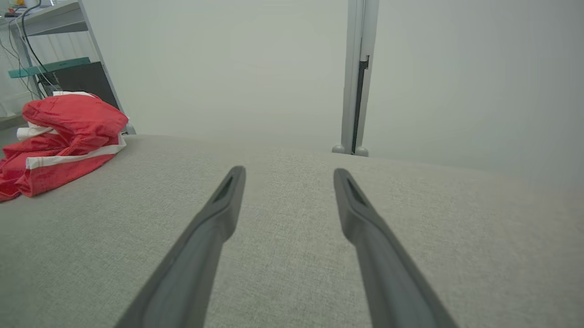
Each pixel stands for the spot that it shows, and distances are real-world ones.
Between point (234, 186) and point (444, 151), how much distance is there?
69.2cm

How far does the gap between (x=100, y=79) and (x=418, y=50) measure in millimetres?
2263

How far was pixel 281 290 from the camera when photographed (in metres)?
0.19

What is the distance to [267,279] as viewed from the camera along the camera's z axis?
199 mm

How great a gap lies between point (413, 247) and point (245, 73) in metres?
0.67

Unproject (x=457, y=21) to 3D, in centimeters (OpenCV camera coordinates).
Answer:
(37.1, -31.3, 48.1)

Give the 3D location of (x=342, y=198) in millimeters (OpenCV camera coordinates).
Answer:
(21, 15, 90)

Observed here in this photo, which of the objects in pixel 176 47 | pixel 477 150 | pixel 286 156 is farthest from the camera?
pixel 176 47

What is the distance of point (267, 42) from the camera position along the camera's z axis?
2.118 feet

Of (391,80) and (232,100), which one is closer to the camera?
(391,80)

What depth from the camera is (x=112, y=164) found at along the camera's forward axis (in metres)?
0.42

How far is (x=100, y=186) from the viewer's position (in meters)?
0.35

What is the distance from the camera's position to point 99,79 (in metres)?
1.75

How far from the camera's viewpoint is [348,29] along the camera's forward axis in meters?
0.56

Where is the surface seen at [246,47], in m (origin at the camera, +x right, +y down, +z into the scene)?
(-0.136, -0.346, 0.675)

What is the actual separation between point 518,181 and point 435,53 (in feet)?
1.16

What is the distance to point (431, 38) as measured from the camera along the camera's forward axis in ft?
1.68

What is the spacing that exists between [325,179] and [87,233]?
313mm

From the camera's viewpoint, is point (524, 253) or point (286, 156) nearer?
point (524, 253)

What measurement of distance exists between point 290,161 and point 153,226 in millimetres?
225

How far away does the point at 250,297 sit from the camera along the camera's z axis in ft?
0.61

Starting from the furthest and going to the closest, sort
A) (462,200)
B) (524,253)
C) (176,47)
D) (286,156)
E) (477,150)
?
(176,47)
(477,150)
(286,156)
(462,200)
(524,253)

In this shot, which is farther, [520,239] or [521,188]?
[521,188]
